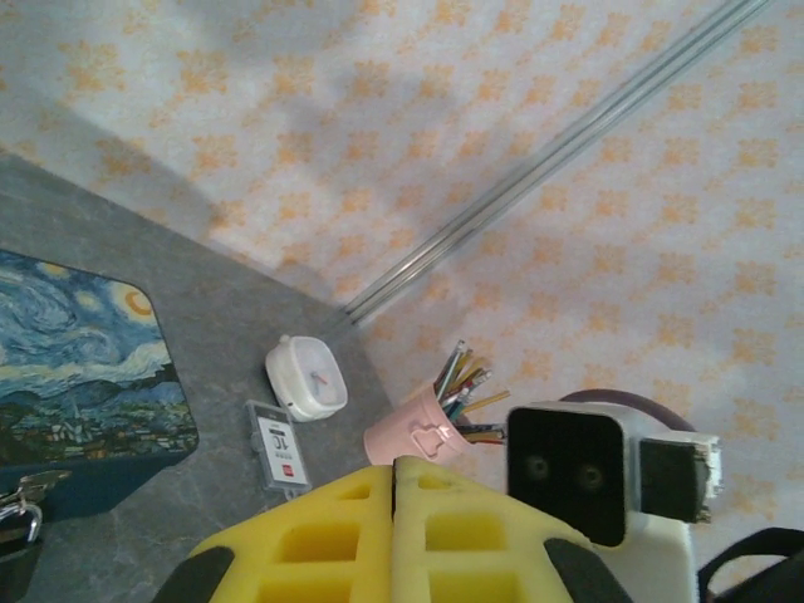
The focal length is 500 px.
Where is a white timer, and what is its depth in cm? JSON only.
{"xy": [303, 369], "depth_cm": 53.3}
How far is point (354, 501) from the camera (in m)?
0.074
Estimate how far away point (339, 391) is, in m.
0.579
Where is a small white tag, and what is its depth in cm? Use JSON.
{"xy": [278, 436], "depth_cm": 47.3}
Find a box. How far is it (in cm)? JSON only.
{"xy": [93, 402], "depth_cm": 25.2}
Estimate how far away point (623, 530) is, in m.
0.150
